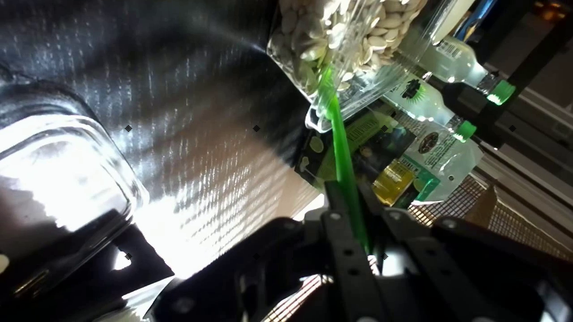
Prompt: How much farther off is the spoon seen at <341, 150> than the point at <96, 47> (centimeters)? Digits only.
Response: 3.0

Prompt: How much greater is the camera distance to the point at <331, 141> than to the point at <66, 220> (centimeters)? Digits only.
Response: 22.3

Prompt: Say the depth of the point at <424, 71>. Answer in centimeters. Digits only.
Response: 43.3

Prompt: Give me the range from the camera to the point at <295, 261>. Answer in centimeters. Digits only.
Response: 12.1

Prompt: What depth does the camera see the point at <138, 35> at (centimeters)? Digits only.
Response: 15.5

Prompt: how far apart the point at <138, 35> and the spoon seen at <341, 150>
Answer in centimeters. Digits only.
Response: 11.4

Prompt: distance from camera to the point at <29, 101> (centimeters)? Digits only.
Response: 13.6

